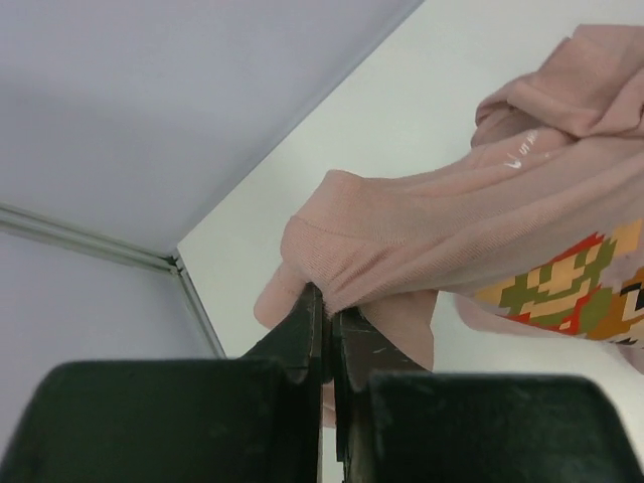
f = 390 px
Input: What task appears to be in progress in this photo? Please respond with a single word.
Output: Folding
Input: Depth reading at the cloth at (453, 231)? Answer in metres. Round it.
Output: The camera is 0.13 m from the cloth at (453, 231).
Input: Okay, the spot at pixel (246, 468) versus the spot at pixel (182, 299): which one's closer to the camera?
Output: It's the spot at pixel (246, 468).
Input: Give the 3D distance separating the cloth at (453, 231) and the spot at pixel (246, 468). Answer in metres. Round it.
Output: Looks like 0.11 m.
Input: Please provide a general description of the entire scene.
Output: A dark gripper at the bottom of the view is holding a bunched portion of pink fabric above a pale, plain surface. The fabric extends towards the right and bears a patch of multicoloured, blocky print. A greyish-white area with a narrow metallic-looking strip is visible on the left.
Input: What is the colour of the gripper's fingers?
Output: The gripper's fingers are black.
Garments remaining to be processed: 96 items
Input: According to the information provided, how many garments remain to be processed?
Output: There are 96 items remaining to be processed.
